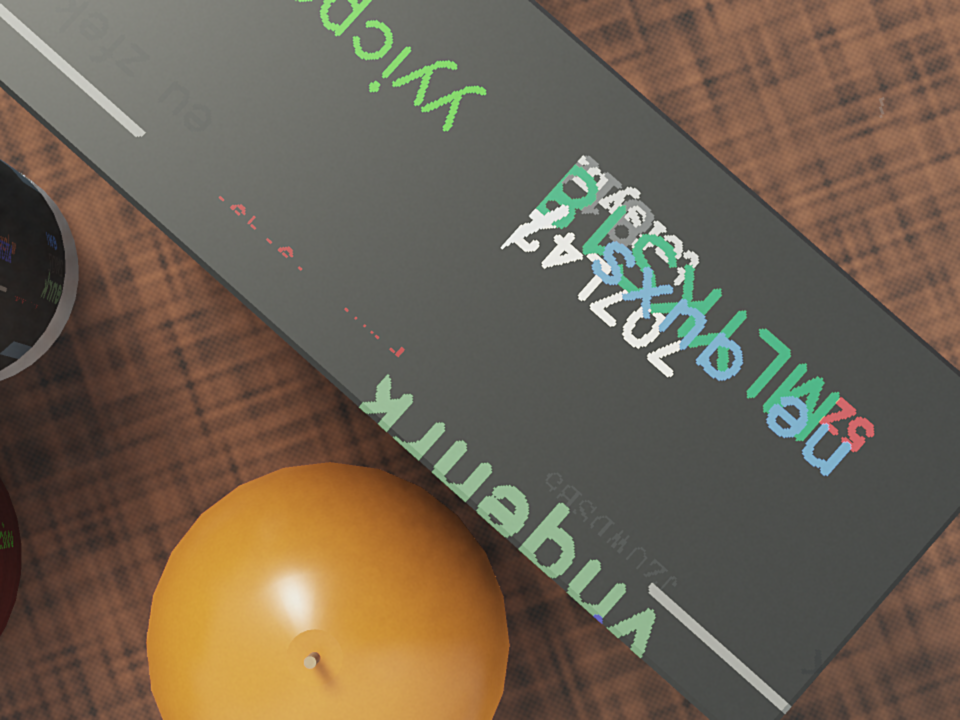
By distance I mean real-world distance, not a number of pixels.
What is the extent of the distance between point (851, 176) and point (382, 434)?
5.33 inches

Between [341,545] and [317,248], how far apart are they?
5.97 inches

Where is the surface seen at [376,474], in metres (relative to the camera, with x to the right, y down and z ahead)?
(-0.023, 0.026, 0.415)

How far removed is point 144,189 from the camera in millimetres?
251

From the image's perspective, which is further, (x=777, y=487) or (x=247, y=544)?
(x=247, y=544)

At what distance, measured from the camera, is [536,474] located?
24.8 cm

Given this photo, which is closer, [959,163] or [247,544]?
[247,544]

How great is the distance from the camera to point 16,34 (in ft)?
0.828

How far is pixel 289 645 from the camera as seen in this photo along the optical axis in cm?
38.5

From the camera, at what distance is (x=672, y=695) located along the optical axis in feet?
1.505

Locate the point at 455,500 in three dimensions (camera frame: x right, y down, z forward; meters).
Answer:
(-0.006, 0.035, 0.462)

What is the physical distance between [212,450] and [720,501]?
0.778ft

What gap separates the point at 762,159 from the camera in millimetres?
468

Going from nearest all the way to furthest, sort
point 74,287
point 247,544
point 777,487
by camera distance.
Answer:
1. point 777,487
2. point 247,544
3. point 74,287

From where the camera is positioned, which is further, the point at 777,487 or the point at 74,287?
the point at 74,287

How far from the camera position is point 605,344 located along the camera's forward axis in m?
0.249

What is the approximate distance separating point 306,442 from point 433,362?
0.715 ft

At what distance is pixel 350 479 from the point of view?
409mm

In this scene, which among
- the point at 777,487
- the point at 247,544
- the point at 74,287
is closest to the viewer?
the point at 777,487

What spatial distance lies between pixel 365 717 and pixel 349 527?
4.0 cm

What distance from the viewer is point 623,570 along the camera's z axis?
247 millimetres

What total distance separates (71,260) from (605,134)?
23.9 centimetres

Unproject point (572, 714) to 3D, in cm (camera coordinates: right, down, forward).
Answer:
(2.3, 8.8, 45.9)
